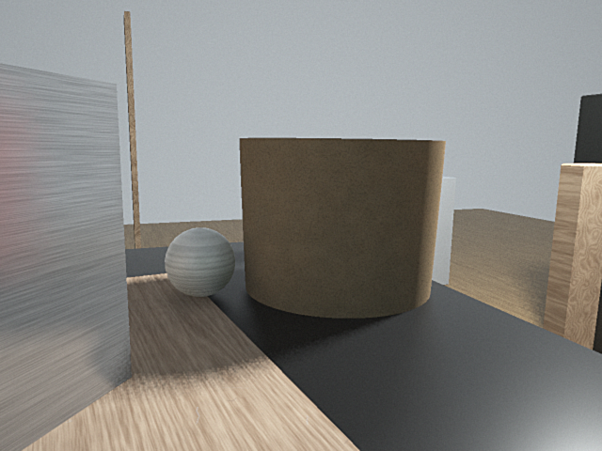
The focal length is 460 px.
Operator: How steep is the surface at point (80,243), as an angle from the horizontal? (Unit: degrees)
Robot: 90
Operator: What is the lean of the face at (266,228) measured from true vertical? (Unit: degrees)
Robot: 2
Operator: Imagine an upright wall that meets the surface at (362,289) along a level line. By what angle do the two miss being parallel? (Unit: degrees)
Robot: 2
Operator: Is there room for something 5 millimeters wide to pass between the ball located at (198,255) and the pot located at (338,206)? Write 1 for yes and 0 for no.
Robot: 1
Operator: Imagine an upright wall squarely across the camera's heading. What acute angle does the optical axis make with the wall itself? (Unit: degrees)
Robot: 80
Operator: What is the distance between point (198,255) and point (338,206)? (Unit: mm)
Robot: 135
